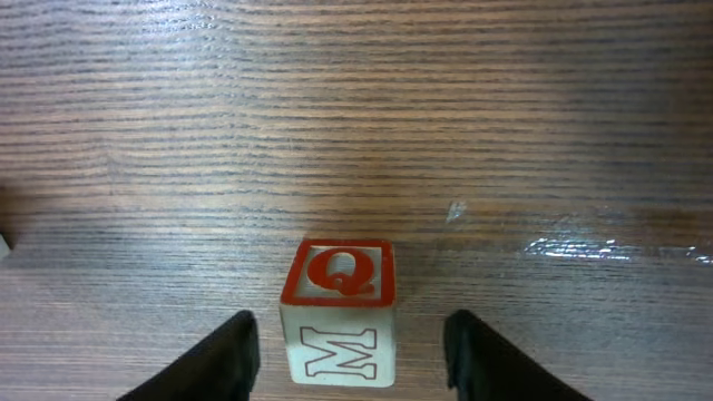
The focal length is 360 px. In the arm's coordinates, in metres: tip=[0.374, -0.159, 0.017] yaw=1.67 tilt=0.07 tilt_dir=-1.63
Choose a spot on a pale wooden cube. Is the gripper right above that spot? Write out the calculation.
Pale wooden cube: pixel (338, 312)
Where the gripper would land: (353, 329)
Gap right in the image ≈ -0.003 m
Gap up in the image ≈ 0.009 m
Image right, in the arm's axes = (cos(yaw), sin(yaw)) = (cos(1.67), sin(1.67)) = (-0.099, 0.995)
Image up, in the arm's axes = (-sin(yaw), cos(yaw)) = (-0.995, -0.099)
Move = gap right * image right + gap up * image up = -0.003 * (-0.099, 0.995) + 0.009 * (-0.995, -0.099) = (-0.009, -0.004) m
Goal = tip + move = (0.374, -0.159) + (-0.009, -0.004) = (0.365, -0.163) m
Distance to move = sqrt((-0.009)^2 + (-0.004)^2) = 0.010 m
Lined up (within 0.02 m)? 0.010 < 0.02, so yes
